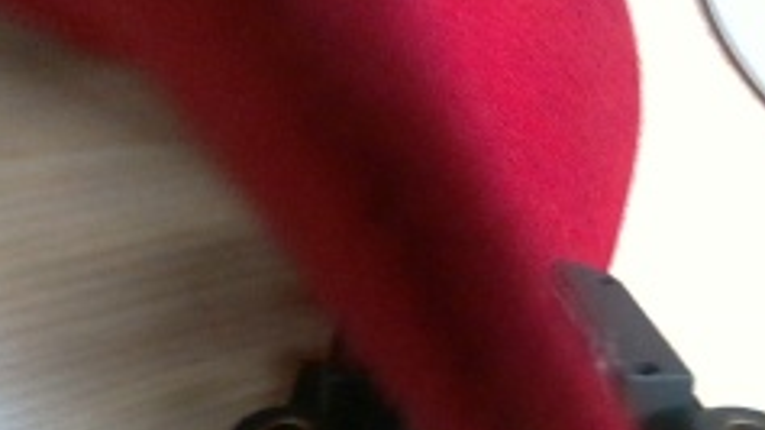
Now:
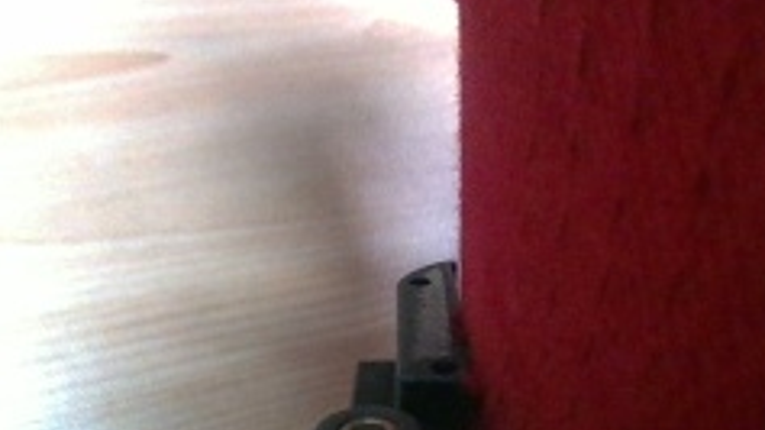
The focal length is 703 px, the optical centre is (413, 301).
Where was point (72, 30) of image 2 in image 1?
out of view
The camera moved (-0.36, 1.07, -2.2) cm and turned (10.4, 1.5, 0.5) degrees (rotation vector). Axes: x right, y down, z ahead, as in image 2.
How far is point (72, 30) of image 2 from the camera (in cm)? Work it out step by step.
In image 1: out of view, so can't triangulate
Depth by eye ≈ 19.0 cm
